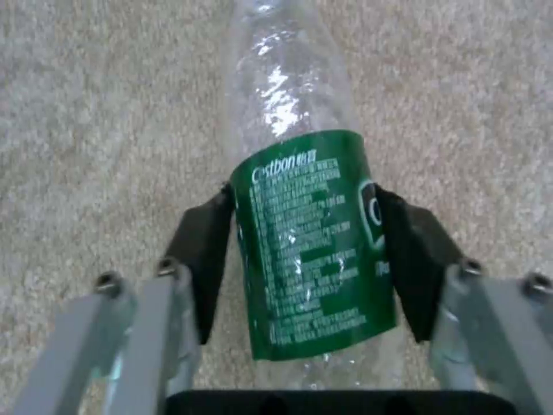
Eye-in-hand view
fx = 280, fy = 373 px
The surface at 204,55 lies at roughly 15.9 cm from the camera.
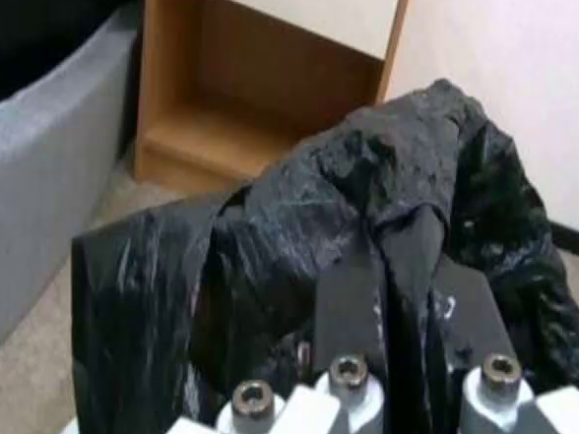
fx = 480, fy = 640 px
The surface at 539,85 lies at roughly 108.4 cm from the camera.
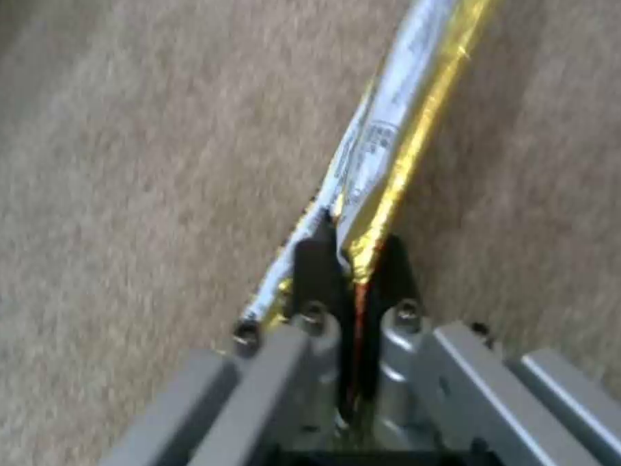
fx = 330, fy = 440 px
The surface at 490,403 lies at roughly 6.3 cm from the camera.
